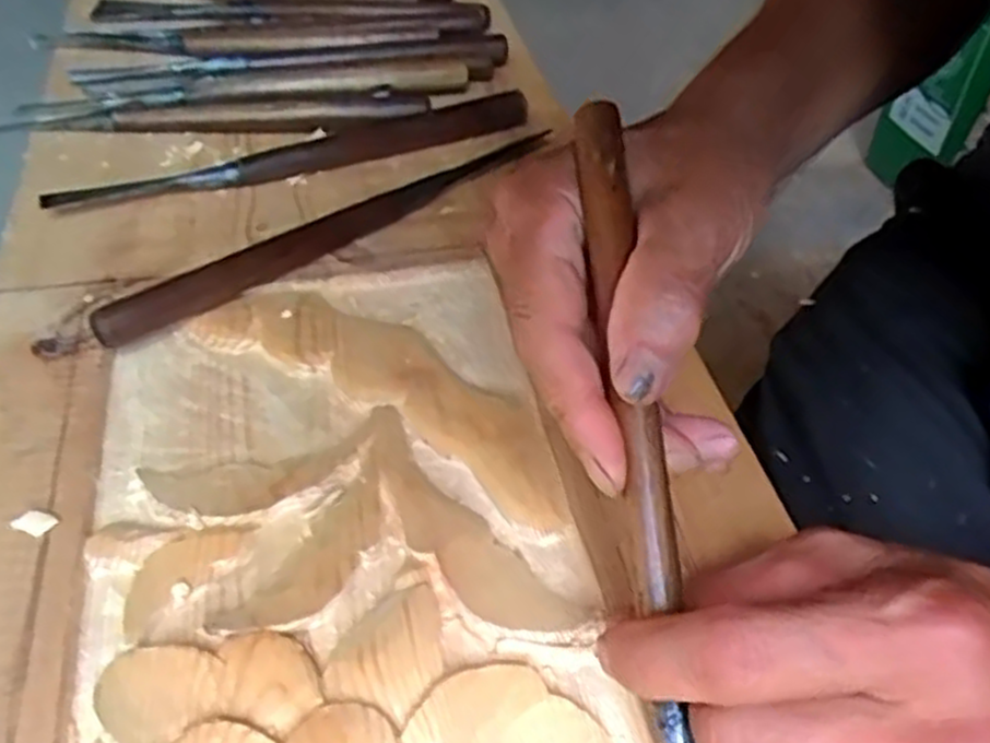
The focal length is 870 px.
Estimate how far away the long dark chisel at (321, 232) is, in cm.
42.4
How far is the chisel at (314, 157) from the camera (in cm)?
46.4
